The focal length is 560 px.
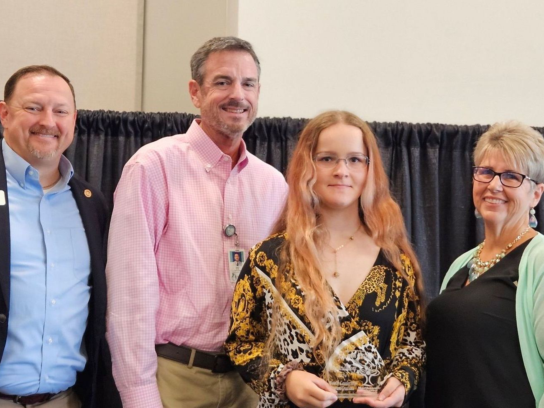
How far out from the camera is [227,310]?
199 cm

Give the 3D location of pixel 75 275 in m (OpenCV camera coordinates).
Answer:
(-0.67, 0.24, 1.92)

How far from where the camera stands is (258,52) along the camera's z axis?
298 centimetres

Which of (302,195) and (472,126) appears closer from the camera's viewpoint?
(302,195)

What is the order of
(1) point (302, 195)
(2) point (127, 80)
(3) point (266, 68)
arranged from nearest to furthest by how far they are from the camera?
(1) point (302, 195) → (3) point (266, 68) → (2) point (127, 80)

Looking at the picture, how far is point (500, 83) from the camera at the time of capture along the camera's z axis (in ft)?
10.7

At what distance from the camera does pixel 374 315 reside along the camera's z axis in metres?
1.62

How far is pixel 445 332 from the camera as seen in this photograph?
6.05 feet

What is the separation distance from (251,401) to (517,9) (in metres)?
2.63

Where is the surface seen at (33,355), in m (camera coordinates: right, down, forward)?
(-0.75, 0.48, 1.76)

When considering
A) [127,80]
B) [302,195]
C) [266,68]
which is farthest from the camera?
[127,80]

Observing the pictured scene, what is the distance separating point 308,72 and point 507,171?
1.45 meters

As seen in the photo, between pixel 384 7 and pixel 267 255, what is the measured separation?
6.58 feet

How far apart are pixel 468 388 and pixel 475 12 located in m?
2.27

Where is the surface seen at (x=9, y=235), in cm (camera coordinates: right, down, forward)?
(-82, 10, 177)

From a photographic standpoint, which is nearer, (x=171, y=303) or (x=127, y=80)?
(x=171, y=303)

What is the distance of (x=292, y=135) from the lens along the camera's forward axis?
9.94 feet

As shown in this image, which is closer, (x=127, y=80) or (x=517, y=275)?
(x=517, y=275)

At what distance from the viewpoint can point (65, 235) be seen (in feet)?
6.37

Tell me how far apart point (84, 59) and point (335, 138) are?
2.47 metres

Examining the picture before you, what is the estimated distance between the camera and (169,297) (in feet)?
6.45

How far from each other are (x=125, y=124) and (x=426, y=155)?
1677 mm

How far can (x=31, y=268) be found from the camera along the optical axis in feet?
5.95
